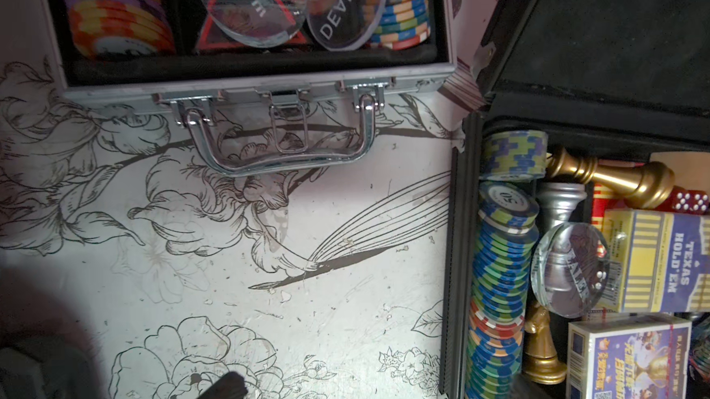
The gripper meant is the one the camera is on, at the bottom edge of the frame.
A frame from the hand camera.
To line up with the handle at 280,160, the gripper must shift left.
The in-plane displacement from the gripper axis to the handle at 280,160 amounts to 60 mm left and 50 mm up.
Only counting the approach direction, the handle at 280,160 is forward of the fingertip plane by 108 mm.
